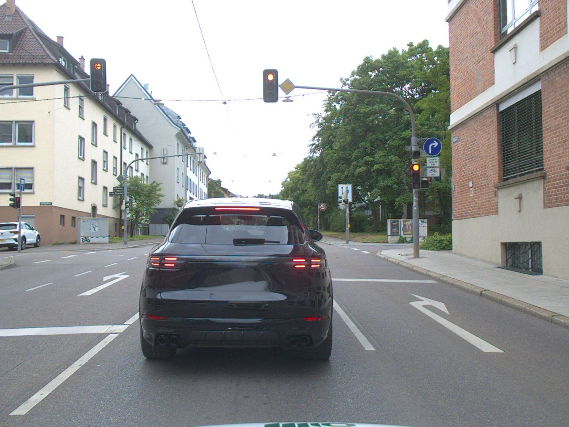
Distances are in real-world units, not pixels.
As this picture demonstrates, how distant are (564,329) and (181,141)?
67.3 meters

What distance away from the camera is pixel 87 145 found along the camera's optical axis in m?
43.8

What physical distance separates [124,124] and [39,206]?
63.3 ft

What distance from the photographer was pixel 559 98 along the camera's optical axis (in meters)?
12.9

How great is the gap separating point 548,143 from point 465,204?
5713 mm

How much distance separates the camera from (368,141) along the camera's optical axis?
42.2 meters

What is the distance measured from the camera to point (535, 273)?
13.7 metres

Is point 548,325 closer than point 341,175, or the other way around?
point 548,325

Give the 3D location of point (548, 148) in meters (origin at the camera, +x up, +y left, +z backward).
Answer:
(1.44, -6.15, -13.39)

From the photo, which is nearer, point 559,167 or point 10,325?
point 10,325

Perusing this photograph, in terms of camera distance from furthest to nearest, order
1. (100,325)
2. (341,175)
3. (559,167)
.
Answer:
(341,175) → (559,167) → (100,325)

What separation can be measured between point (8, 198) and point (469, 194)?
29722 mm

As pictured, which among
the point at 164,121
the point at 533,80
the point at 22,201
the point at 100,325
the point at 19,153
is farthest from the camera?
the point at 164,121

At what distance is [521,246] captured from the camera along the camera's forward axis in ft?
50.0

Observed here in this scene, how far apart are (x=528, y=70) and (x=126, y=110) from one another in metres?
60.2

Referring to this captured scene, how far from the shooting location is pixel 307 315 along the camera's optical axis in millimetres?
5370

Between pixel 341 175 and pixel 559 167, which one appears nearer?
pixel 559 167

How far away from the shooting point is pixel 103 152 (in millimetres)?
48187

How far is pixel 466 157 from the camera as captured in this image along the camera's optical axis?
61.4 ft

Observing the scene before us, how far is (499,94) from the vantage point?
16.1 m

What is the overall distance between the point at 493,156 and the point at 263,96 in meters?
7.51

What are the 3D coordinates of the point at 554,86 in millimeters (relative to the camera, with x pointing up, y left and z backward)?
(2763, -6141, -13110)

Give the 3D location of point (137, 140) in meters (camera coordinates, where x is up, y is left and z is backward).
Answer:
(7.42, 15.73, -61.45)
